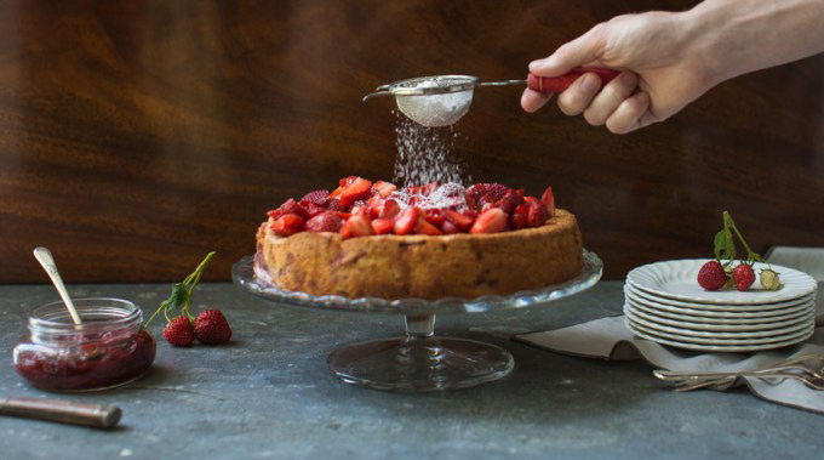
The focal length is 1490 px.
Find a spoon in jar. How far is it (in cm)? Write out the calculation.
Position in the image: (56, 280)
Edge pixels: (38, 246), (79, 324)
Size in pixels = sqrt((79 - 38)**2 + (324 - 246)**2) = 88 px
Real size ~ 6.8 cm
Distance from the camera = focal length * real size / size in pixels = 1490 * 6.8 / 88 = 115.1 cm
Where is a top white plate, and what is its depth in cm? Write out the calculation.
Position in the image: (692, 293)
Edge pixels: (627, 278), (813, 290)
Size in pixels = sqrt((813 - 627)**2 + (290 - 278)**2) = 186 px
Real size ~ 15.2 cm
Distance from the camera = focal length * real size / size in pixels = 1490 * 15.2 / 186 = 121.8 cm
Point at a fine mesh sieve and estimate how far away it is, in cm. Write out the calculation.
Position in the image: (461, 90)
Edge pixels: (364, 100), (618, 73)
Size in pixels = sqrt((618 - 364)**2 + (100 - 73)**2) = 255 px
Real size ~ 20.5 cm
Distance from the camera = focal length * real size / size in pixels = 1490 * 20.5 / 255 = 119.8 cm
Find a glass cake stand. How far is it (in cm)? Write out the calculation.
Position in the image: (421, 338)
Edge pixels: (235, 283), (588, 287)
Size in pixels = sqrt((588 - 235)**2 + (287 - 283)**2) = 353 px
Real size ~ 27.4 cm
Distance from the camera = focal length * real size / size in pixels = 1490 * 27.4 / 353 = 115.7 cm
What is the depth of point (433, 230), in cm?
110.9
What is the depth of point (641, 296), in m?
1.185
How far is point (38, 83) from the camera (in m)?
1.436
